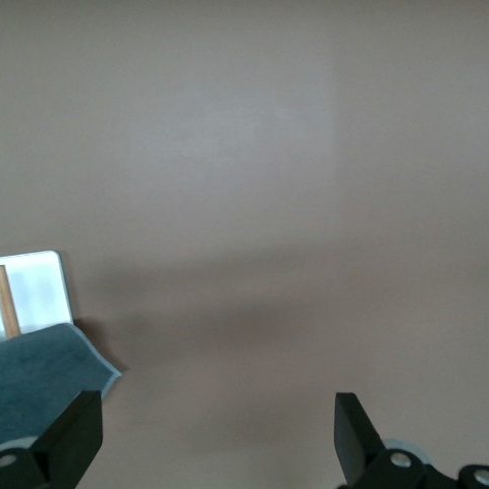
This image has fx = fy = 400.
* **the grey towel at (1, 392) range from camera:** 41.4 centimetres
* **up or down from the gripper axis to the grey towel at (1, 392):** down
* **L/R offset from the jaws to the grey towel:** 24.8 centimetres left
